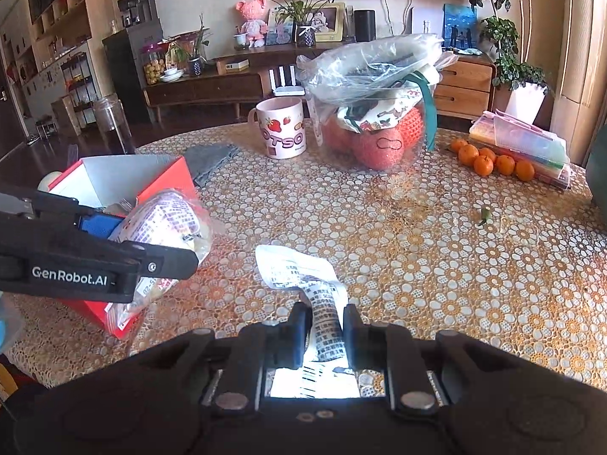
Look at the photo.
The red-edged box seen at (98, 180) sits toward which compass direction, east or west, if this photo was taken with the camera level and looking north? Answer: West.
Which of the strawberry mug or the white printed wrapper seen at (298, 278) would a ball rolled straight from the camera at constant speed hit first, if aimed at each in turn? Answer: The white printed wrapper.
